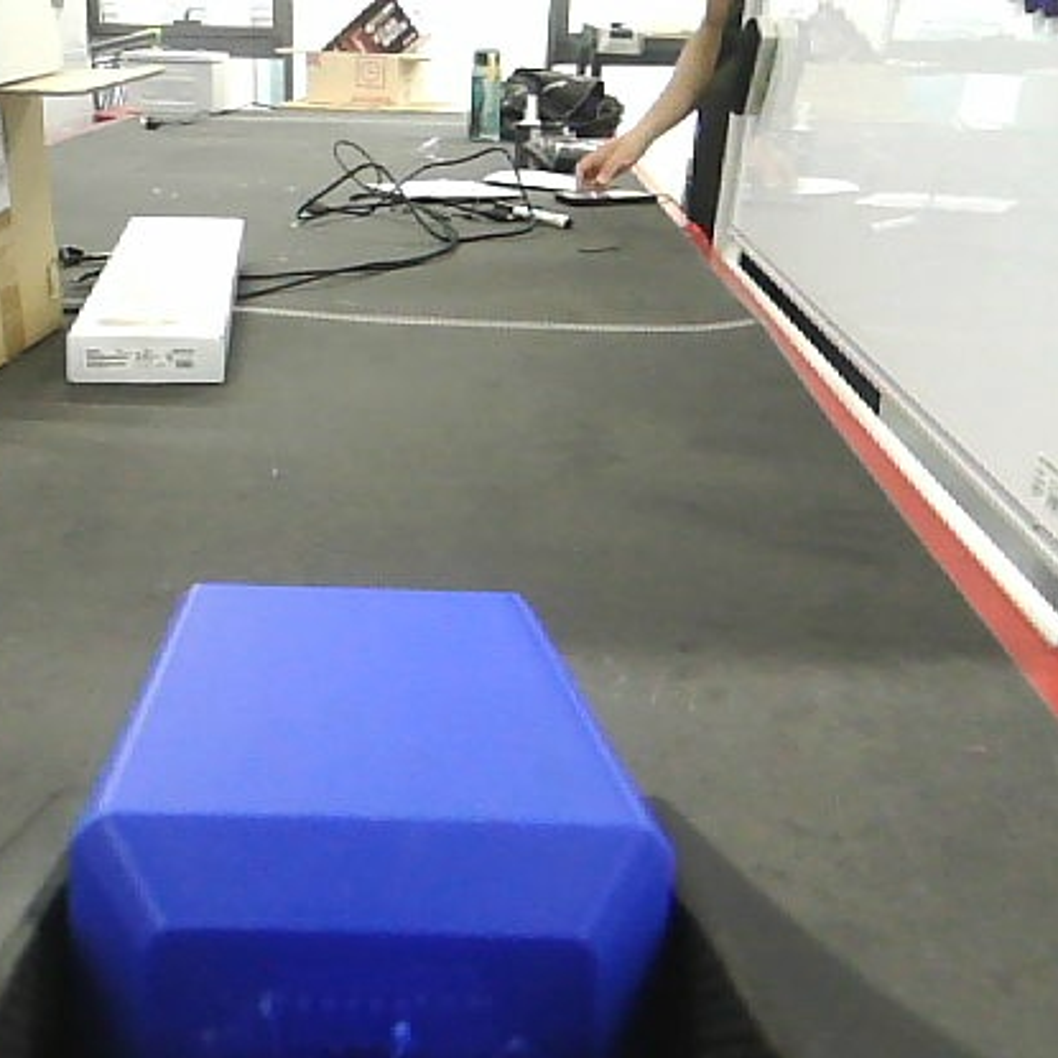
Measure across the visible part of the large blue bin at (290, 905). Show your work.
Real size ≈ 4.6 cm
Edge pixels: (72, 905), (669, 905)
Size in pixels = 669 - 72 = 597 px
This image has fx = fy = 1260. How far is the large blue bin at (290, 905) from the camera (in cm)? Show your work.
Depth = focal length × real size / size in pixels = 1260 × 4.6 / 597 = 9.7 cm
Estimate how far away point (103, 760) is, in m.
0.606
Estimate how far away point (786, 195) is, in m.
1.481
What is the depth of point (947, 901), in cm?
52.3
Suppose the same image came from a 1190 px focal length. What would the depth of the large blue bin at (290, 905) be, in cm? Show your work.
Depth = focal length × real size / size in pixels = 1190 × 4.6 / 597 = 9.2 cm
